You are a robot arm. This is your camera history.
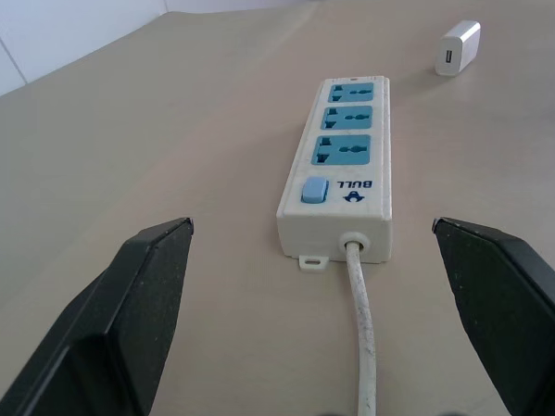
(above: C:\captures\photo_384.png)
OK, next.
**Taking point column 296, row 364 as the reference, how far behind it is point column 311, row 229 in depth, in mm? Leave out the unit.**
25

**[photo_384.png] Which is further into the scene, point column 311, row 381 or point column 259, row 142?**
point column 259, row 142

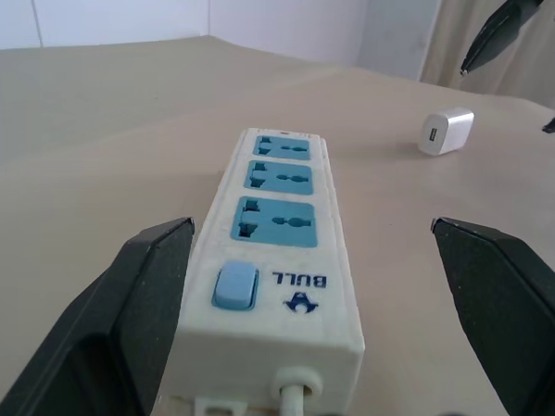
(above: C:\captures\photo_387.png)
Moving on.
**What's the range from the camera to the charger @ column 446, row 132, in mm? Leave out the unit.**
298

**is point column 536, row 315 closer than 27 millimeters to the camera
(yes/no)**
No.

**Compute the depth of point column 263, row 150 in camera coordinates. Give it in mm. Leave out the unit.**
205

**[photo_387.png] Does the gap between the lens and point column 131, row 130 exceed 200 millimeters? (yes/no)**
Yes.

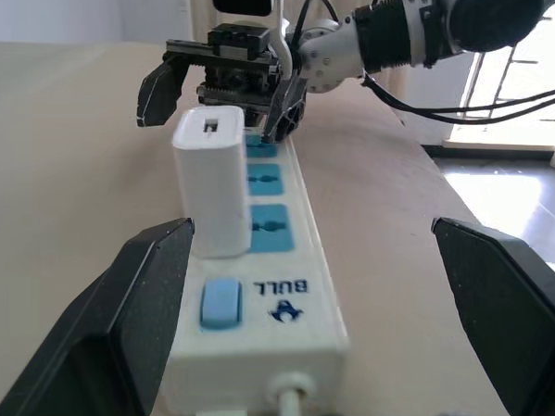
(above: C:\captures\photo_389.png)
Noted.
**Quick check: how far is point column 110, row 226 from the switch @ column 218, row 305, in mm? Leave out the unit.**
118

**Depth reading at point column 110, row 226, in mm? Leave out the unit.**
205

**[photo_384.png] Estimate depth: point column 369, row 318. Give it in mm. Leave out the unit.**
154

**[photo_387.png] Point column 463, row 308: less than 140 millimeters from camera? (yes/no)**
Yes.

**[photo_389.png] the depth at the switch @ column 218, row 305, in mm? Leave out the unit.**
117

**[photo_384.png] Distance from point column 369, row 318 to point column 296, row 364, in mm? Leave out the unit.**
36

